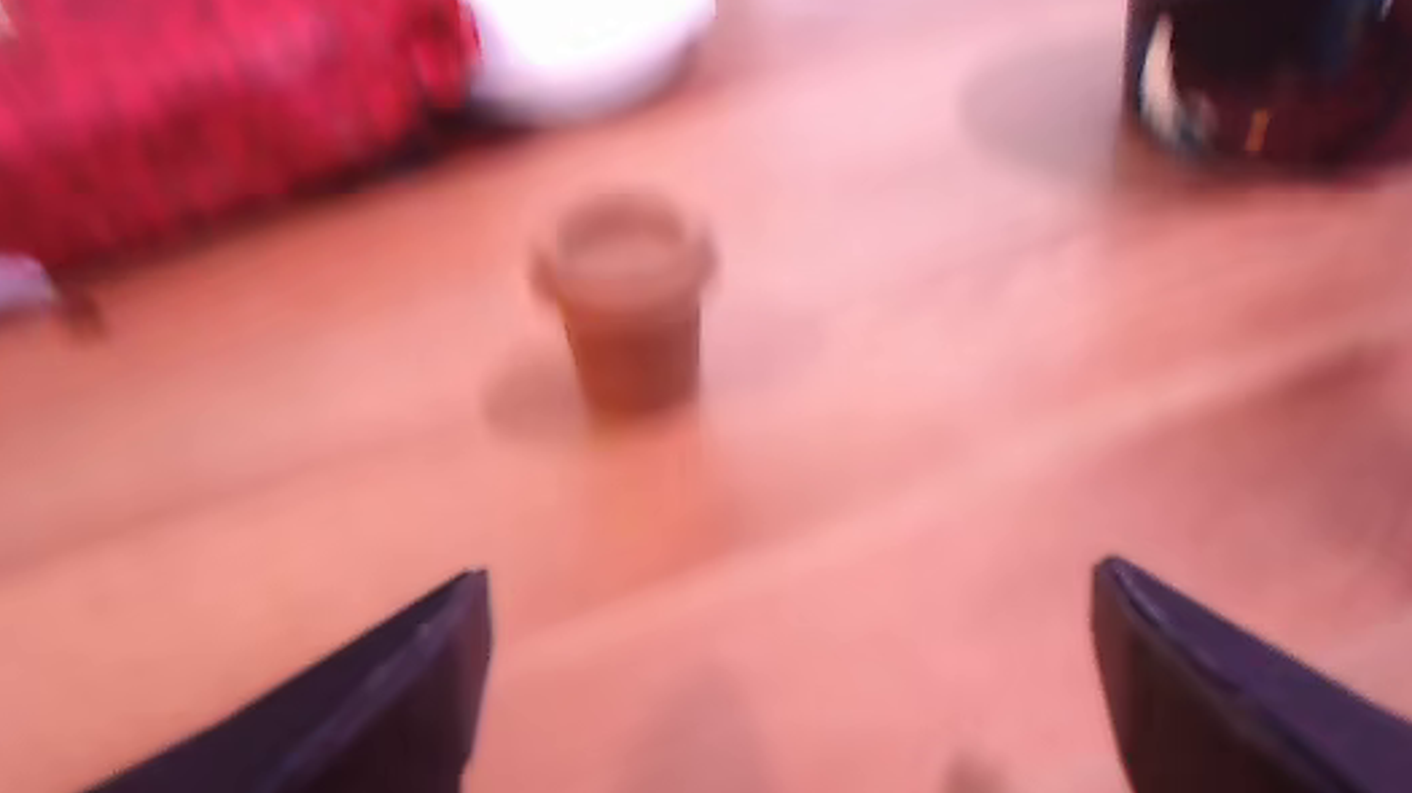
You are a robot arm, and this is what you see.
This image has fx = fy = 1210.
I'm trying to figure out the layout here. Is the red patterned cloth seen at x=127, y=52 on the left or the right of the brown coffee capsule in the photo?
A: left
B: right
A
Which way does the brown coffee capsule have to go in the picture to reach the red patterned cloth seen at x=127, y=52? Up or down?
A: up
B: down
A
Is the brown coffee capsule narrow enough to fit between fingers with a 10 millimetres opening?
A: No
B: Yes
A
